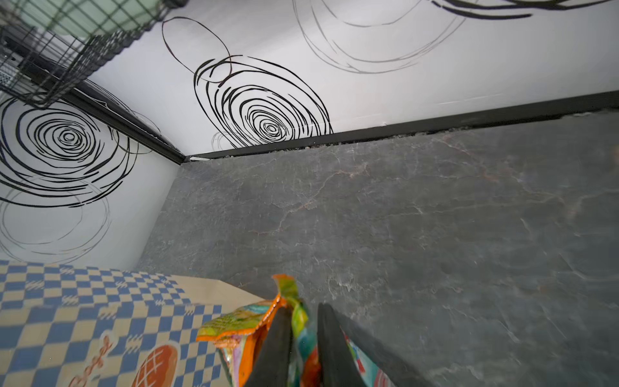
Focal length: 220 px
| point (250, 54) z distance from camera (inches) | 14 |
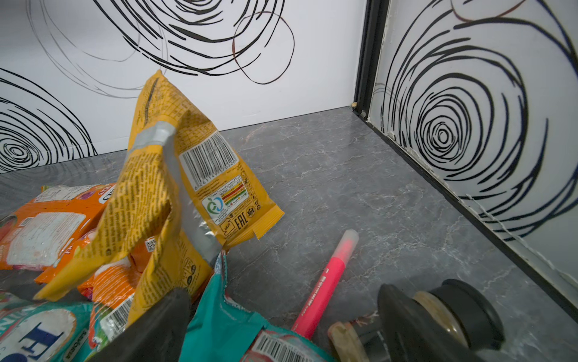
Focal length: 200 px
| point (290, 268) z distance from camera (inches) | 8 |
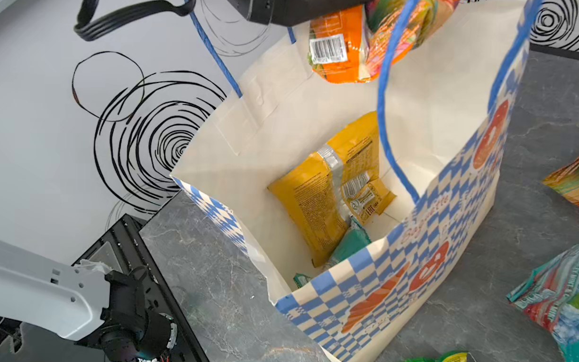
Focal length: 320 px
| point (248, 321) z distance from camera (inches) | 18 |
